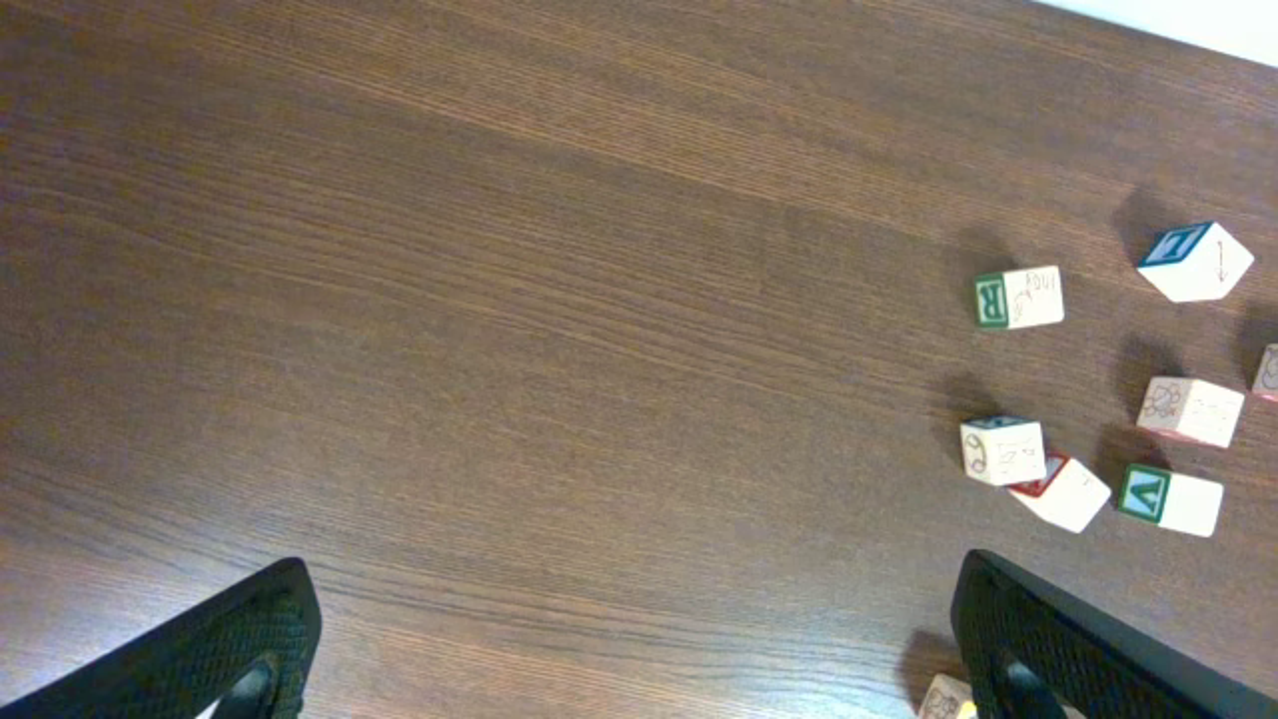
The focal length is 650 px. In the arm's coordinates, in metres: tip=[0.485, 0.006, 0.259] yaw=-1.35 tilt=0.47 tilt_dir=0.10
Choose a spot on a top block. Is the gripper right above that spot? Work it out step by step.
Top block: at (1195, 262)
Going straight down, the gripper lands at: (608, 424)
Error right in the picture ~ 0.314 m
Error up in the picture ~ 0.093 m
Picture right, in the arm's axes = (cos(yaw), sin(yaw)) = (cos(-1.35), sin(-1.35)) = (0.219, -0.976)
Picture up, in the arm's axes = (-sin(yaw), cos(yaw)) = (0.976, 0.219)
Move = error right * picture right + error up * picture up = 0.314 * (0.219, -0.976) + 0.093 * (0.976, 0.219) = (0.160, -0.286) m
New position = tip + move = (0.485, 0.006) + (0.160, -0.286) = (0.645, -0.280) m
Length of the move = sqrt(0.160**2 + (-0.286)**2) = 0.328 m
Lined up (within 0.02 m)? 0.328 >= 0.02, so no
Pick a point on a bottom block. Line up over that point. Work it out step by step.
Bottom block: at (1173, 500)
Going straight down, the gripper lands at: (608, 424)
Error right in the picture ~ 0.307 m
Error up in the picture ~ -0.037 m
Picture right, in the arm's axes = (cos(yaw), sin(yaw)) = (cos(-1.35), sin(-1.35)) = (0.219, -0.976)
Picture up, in the arm's axes = (-sin(yaw), cos(yaw)) = (0.976, 0.219)
Move = error right * picture right + error up * picture up = 0.307 * (0.219, -0.976) + (-0.037) * (0.976, 0.219) = (0.031, -0.308) m
New position = tip + move = (0.485, 0.006) + (0.031, -0.308) = (0.516, -0.302) m
Length of the move = sqrt(0.031**2 + (-0.308)**2) = 0.310 m
Lined up already (within 0.02 m)? 0.310 >= 0.02, so no
